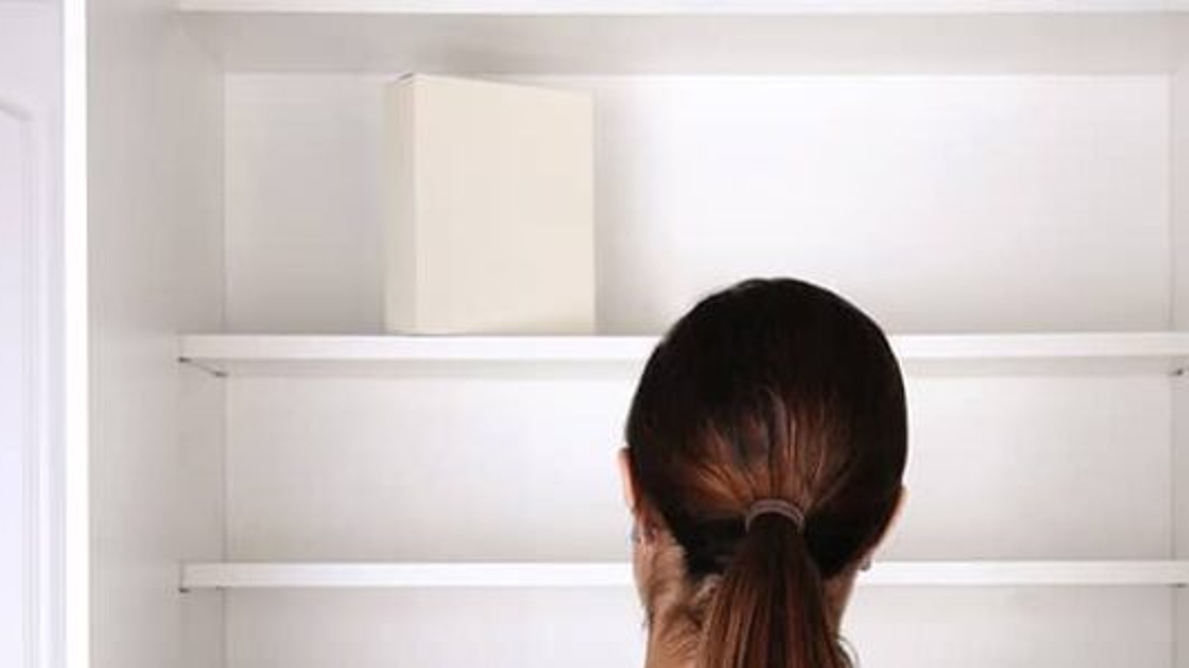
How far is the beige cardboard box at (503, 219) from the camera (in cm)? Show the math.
Endpoints: (487, 80), (487, 335)
Physical size: about 23.6 cm
Apparent size = 335 - 80 = 255 px
Focal length: about 1890 px
Distance = focal length * physical size / apparent size = 1890 * 23.6 / 255 = 174.9 cm
